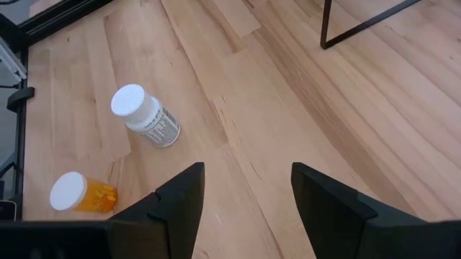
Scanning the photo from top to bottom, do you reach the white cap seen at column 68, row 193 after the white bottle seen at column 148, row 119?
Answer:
yes
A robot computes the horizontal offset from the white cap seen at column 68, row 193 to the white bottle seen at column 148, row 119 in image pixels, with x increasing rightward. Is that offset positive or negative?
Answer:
positive
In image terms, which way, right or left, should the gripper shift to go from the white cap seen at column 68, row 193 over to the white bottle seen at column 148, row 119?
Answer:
right
